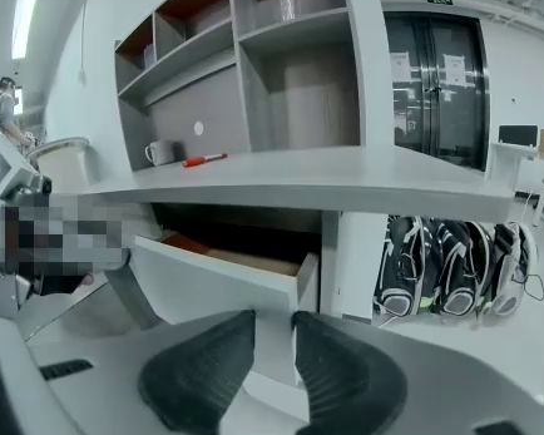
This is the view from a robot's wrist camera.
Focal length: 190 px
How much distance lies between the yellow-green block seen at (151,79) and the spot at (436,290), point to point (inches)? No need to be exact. Not in this picture
